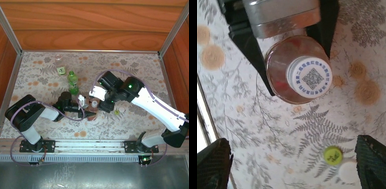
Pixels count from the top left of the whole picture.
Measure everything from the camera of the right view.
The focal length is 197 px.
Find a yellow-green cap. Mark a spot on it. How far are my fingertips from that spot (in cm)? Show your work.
Where the fingertips would meet: at (293, 146), depth ≈ 9.6 cm
Yellow-green cap: at (333, 155), depth ≈ 32.5 cm
Forward = object depth − fingertip depth = 32.5 − 9.6 = 22.9 cm
Right of the fingertips ≈ 7.0 cm
Down from the fingertips ≈ 9.2 cm
Straight-line distance = √(forward² + right² + down²) = √(22.9² + 7.0² + 9.2²) = 25.7 cm
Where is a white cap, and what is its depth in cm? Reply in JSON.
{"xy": [348, 172], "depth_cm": 33.3}
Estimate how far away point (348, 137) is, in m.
0.335
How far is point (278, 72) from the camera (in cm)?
17.3
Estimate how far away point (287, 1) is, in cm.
10.6
